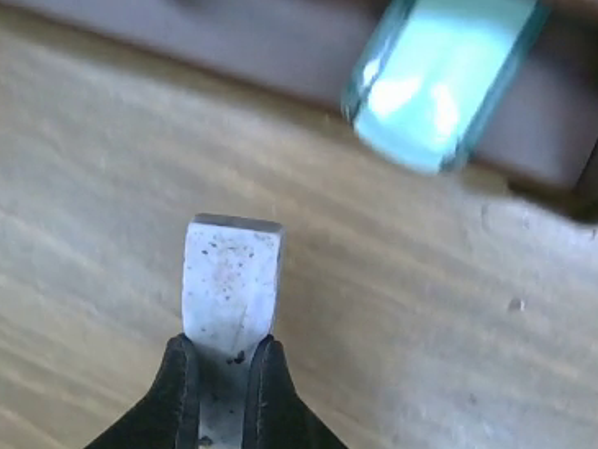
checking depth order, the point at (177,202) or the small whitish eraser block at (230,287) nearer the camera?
the small whitish eraser block at (230,287)

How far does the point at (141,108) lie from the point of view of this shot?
182 millimeters

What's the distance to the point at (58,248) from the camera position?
188 millimeters

